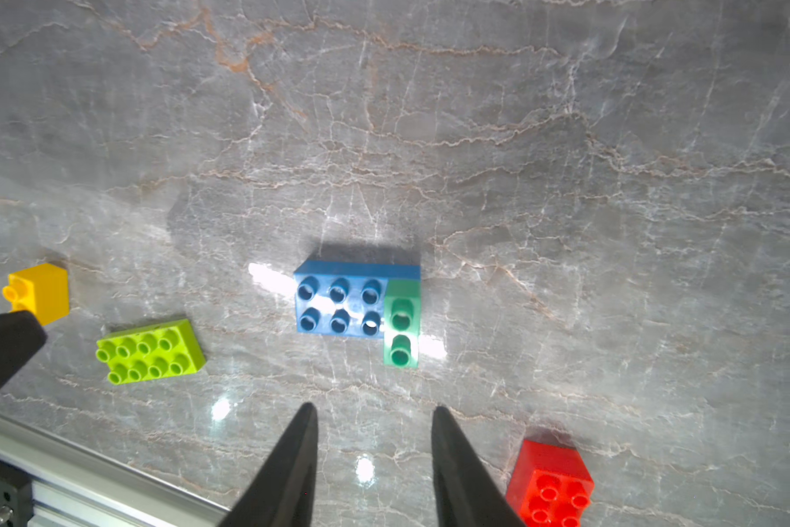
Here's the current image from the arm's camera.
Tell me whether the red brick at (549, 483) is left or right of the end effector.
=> That's right.
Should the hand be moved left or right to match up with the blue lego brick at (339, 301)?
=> Should be left.
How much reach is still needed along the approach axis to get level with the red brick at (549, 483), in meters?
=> Approximately 0.031 meters.
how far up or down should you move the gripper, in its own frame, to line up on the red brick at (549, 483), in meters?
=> Move the gripper 0.089 meters down.
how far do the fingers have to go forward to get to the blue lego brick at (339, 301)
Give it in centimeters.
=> Around 5.8 centimeters forward.
